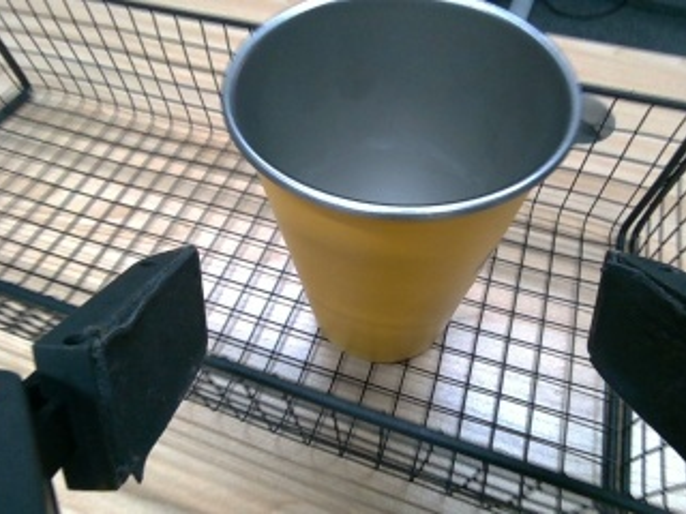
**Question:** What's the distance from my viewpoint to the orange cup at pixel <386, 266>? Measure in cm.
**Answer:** I'd say 11.0 centimetres.

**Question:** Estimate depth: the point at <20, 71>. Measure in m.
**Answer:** The depth is 0.294 metres.

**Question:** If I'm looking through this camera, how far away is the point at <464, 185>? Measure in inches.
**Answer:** 6.4 inches, roughly.

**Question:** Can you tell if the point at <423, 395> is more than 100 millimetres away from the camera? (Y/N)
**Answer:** Y

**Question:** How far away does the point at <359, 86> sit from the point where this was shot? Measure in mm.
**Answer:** Roughly 155 millimetres.

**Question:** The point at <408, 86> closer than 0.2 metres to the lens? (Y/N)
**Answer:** Y

